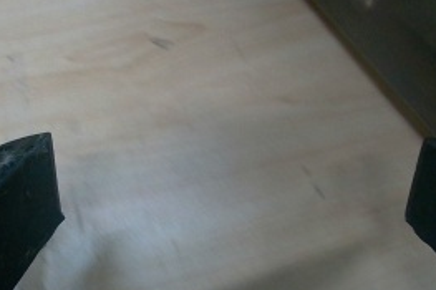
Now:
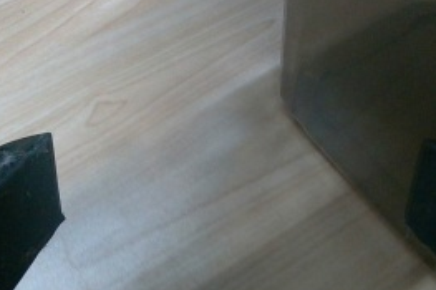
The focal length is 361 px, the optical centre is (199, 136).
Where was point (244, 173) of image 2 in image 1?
out of view
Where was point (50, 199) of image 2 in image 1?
on the gripper
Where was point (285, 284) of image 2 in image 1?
out of view
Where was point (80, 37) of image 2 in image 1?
out of view
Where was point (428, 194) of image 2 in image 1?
on the gripper
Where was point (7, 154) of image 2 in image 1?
on the gripper
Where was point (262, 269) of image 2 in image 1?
out of view
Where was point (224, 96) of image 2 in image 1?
out of view
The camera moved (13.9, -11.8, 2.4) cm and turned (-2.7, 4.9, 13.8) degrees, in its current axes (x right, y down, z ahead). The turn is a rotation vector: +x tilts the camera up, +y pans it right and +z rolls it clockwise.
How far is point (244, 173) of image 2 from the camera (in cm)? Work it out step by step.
Match in image 1: out of view, so can't triangulate
Depth by eye: about 15.4 cm
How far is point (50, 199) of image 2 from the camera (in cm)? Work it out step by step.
Match in image 1: it moves with the camera, so can't triangulate
Depth by eye: about 8.2 cm
